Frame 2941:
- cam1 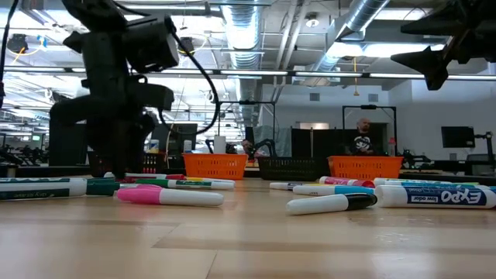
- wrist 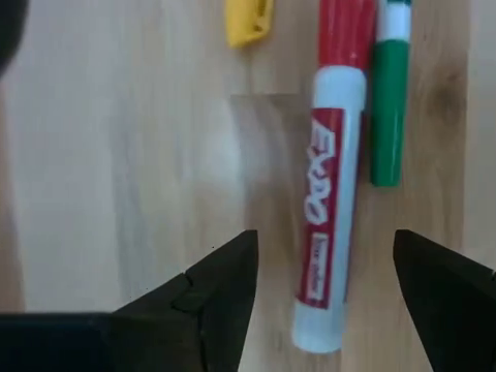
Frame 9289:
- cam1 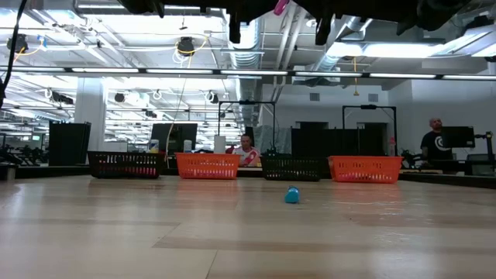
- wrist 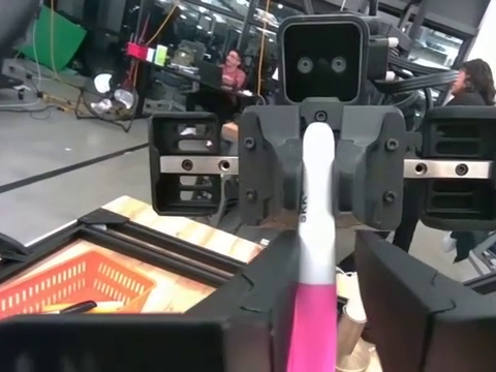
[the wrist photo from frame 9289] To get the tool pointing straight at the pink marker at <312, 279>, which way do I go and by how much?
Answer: 6 mm left, 5 mm down.
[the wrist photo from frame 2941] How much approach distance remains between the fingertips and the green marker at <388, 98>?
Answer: 14 mm.
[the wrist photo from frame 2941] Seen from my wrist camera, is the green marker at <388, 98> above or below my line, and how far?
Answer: 46 mm up.
